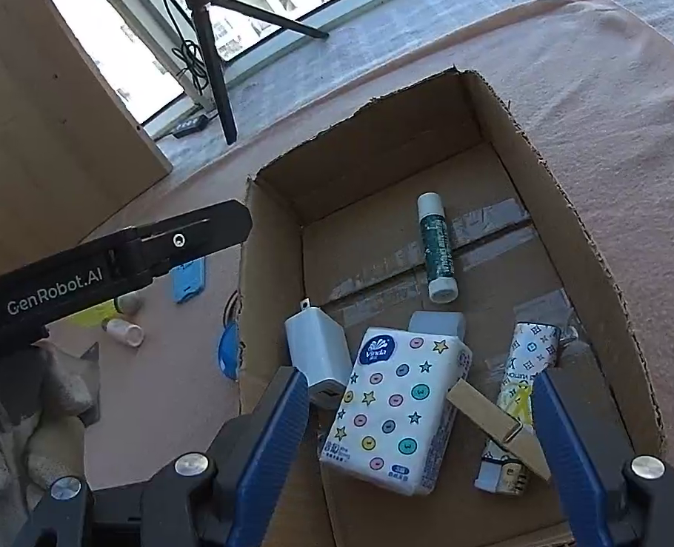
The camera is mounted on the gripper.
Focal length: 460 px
Guess how far the spot at 53,122 is from the lens. Round it. Tell me briefly.
0.51 m from the camera.
The spot at 55,31 — depth? Round it. Answer in a sentence.
The camera is 0.43 m from the spot at 55,31.
I'm checking: the patterned tissue pack located at 394,411 further than 0.11 m from the camera? Answer yes or no.
yes
